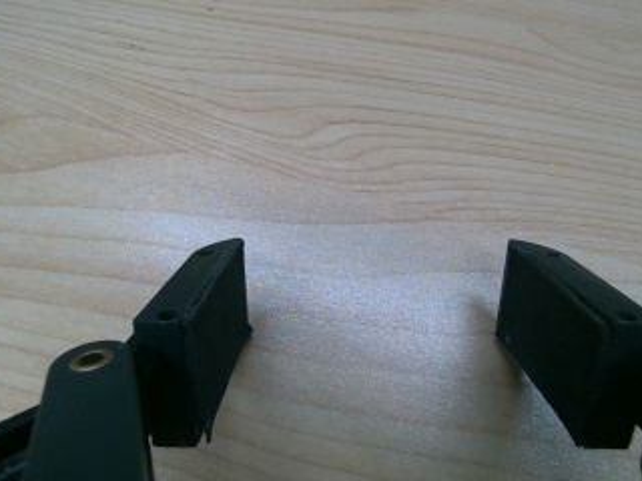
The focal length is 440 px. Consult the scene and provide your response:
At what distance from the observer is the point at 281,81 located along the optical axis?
0.151 m

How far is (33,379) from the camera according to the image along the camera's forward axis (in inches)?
3.99

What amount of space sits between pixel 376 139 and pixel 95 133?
3.51 inches

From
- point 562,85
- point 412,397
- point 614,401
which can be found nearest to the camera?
point 614,401

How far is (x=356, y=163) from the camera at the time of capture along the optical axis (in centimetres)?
13.1

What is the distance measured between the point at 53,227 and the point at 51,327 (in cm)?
3.0

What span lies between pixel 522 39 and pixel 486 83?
0.100 ft

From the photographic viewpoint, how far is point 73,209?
0.126m

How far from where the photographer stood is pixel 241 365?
0.101 meters

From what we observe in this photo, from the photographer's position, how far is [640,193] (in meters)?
0.122

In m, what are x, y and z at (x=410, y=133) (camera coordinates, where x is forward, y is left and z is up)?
(0.137, -0.028, 0.034)

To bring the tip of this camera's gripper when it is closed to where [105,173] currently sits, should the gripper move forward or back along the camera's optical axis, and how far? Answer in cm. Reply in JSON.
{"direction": "forward", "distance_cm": 2.0}

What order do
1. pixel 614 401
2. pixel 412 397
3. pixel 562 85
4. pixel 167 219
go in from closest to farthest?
pixel 614 401
pixel 412 397
pixel 167 219
pixel 562 85

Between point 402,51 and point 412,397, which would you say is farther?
point 402,51

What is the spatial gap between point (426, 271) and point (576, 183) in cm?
5.6

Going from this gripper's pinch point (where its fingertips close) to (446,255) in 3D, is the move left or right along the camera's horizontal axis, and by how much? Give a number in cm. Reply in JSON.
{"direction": "right", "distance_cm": 2.0}

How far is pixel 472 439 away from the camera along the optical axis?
92 millimetres

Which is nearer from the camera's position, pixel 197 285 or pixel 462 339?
pixel 197 285

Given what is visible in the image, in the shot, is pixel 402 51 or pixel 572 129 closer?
pixel 572 129

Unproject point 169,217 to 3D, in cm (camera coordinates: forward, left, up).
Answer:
(12.3, 4.2, 0.6)

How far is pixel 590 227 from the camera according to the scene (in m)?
0.117

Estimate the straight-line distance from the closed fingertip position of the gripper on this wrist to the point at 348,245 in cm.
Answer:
0.9

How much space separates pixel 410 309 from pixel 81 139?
0.114 meters

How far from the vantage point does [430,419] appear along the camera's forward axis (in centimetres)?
9.4

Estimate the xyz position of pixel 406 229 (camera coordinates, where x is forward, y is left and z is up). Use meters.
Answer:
(0.119, -0.023, 0.003)

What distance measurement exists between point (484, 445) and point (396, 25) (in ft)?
0.482

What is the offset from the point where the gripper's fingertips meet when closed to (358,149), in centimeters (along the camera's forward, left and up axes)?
(2.2, 0.1, 3.5)
